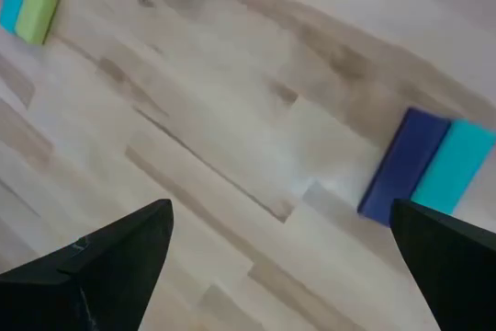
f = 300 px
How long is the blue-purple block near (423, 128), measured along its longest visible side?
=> ~7.3 cm
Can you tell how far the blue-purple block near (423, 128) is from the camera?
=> ~18.0 cm
